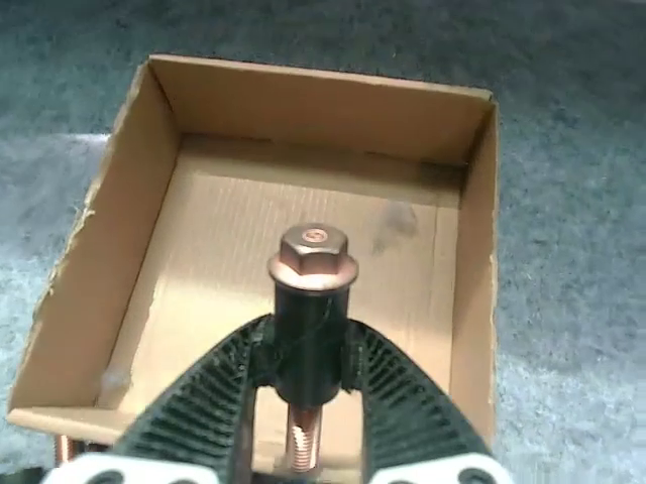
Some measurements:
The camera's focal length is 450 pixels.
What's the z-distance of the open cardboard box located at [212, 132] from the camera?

approx. 9.4 inches

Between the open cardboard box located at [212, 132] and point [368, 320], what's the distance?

approx. 5.0 inches

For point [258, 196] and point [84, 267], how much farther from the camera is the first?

approx. 2.1 inches

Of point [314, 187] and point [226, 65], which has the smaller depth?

point [226, 65]

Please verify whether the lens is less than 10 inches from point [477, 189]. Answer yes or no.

yes

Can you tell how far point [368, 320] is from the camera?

approx. 8.1 inches

